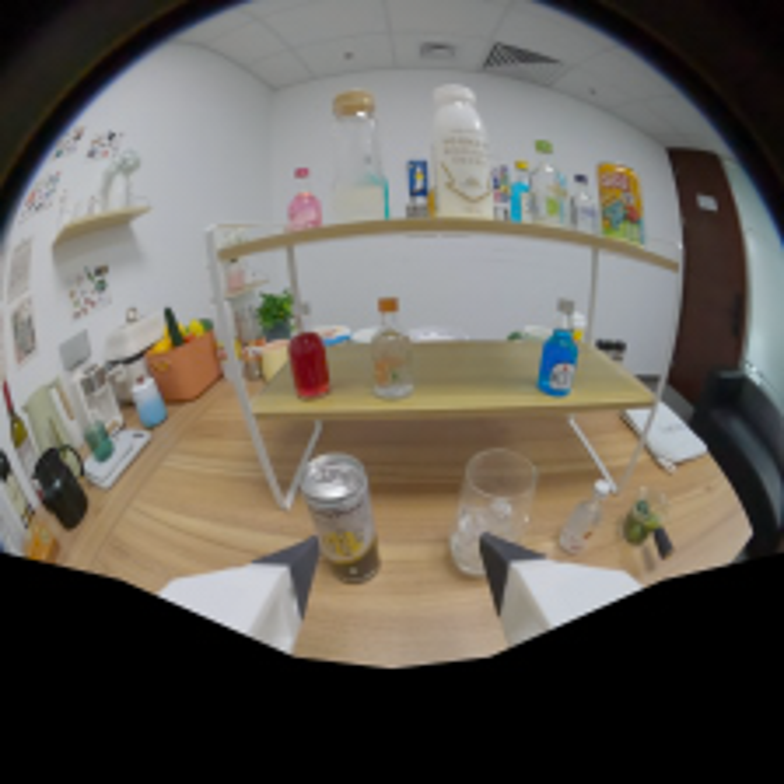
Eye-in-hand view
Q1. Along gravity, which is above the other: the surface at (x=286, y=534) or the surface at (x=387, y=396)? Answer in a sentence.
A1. Of the surface at (x=286, y=534) and the surface at (x=387, y=396), the surface at (x=387, y=396) is higher.

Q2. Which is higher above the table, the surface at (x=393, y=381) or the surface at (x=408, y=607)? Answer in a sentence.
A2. The one that's higher is the surface at (x=393, y=381).

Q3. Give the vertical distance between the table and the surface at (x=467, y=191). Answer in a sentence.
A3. Relative to the table, the height of the surface at (x=467, y=191) is 35.3 cm.

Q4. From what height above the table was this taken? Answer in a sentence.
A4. The lens's height over the table is 30.8 cm.

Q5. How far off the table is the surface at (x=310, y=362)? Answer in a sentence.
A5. The surface at (x=310, y=362) is 20.0 cm above the table.

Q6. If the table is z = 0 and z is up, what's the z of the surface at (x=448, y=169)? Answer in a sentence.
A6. The surface at (x=448, y=169) is 37.3 cm above the table.

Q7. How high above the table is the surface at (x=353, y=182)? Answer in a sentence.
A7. Measured up from the table, the surface at (x=353, y=182) is at 36.4 cm.

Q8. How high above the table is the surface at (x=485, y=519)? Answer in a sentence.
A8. Measured up from the table, the surface at (x=485, y=519) is at 10.9 cm.

